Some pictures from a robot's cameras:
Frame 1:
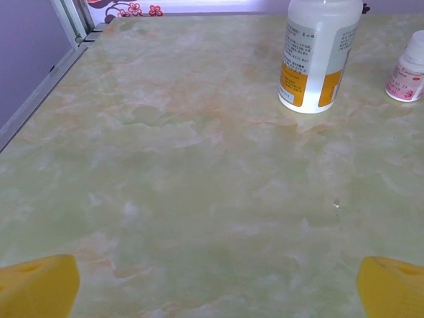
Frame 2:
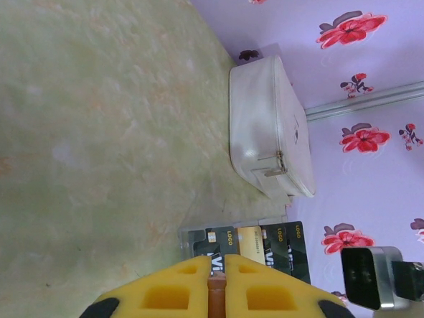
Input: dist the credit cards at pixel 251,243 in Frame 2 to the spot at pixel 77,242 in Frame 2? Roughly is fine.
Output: 7 in
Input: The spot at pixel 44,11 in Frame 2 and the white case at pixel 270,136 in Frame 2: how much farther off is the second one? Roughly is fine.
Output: 9 in
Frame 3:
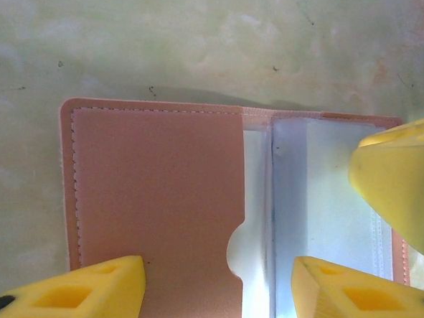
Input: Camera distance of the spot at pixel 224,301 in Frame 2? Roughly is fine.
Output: 3 in
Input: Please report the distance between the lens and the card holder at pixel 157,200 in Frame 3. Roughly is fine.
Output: 4 in
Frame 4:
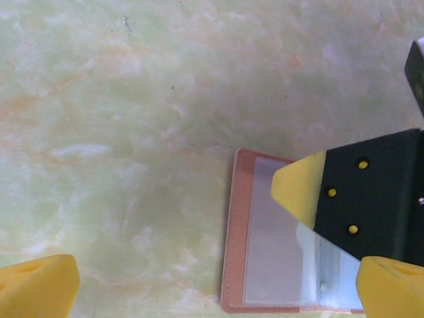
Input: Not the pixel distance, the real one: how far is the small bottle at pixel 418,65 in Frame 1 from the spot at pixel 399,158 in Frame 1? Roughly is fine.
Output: 3 in
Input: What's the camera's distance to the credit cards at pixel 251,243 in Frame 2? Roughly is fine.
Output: 13 in
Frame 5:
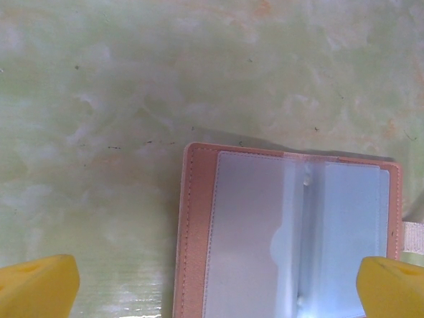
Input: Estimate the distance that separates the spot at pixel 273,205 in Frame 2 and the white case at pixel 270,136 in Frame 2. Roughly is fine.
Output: 10 in
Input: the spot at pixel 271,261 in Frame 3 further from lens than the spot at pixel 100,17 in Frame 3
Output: yes
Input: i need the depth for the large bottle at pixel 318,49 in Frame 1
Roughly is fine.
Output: 8 in
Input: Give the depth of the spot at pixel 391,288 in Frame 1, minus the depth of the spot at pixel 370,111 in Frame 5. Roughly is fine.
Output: -5 in
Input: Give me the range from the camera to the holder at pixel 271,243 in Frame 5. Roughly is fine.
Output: 6 in
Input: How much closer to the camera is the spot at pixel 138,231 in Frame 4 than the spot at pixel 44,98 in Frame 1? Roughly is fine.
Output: 6 in
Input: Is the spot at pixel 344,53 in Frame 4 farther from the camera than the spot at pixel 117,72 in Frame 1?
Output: no
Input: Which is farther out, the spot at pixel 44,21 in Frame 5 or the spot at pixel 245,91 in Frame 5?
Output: the spot at pixel 245,91 in Frame 5
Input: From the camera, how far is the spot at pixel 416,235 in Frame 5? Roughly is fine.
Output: 8 in
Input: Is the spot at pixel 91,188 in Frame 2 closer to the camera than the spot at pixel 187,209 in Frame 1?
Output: no
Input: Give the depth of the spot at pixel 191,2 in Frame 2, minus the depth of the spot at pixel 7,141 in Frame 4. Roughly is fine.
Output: 13 in
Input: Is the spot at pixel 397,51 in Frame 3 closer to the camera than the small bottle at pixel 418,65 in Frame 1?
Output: yes
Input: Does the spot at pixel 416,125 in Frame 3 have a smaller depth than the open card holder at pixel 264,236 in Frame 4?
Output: yes
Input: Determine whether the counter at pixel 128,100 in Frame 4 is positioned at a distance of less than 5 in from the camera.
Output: no
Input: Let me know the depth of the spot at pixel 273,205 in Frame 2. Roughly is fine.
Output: 26 in
